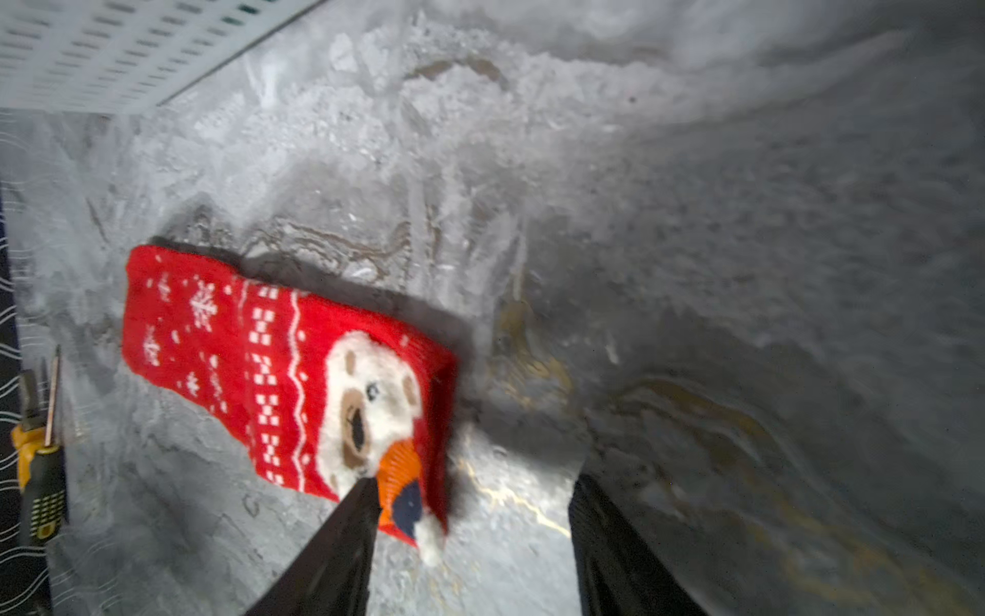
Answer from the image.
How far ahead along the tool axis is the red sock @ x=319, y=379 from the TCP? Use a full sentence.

Counting only the direction the gripper points, the red sock is ahead of the jaw tips by 0.041 m.

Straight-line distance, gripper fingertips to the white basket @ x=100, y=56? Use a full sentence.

The white basket lies roughly 0.219 m from the fingertips.

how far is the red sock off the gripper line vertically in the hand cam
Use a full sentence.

The vertical component of the red sock's offset from the gripper axis, in the wrist image, is 0.006 m up.

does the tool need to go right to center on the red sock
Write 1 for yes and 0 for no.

0

